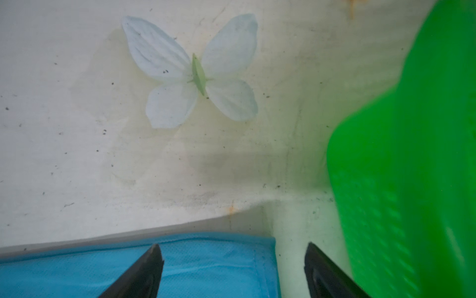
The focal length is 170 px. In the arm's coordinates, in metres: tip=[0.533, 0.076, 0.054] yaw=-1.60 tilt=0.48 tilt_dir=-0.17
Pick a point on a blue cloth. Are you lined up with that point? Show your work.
Blue cloth: pixel (215, 264)
Spot straight below the gripper: (230, 222)
Error right in the picture ~ -0.012 m
Error up in the picture ~ -0.030 m
Picture right, in the arm's axes = (cos(yaw), sin(yaw)) = (cos(-1.60), sin(-1.60)) = (-0.029, -1.000)
Picture up, in the arm's axes = (-sin(yaw), cos(yaw)) = (1.000, -0.029)
Move = error right * picture right + error up * picture up = -0.012 * (-0.029, -1.000) + (-0.030) * (1.000, -0.029) = (-0.030, 0.013) m
New position = tip + move = (0.533, 0.076) + (-0.030, 0.013) = (0.503, 0.089) m
Distance to move = sqrt((-0.030)**2 + 0.013**2) = 0.033 m
Lined up (within 0.02 m)? 0.033 >= 0.02, so no
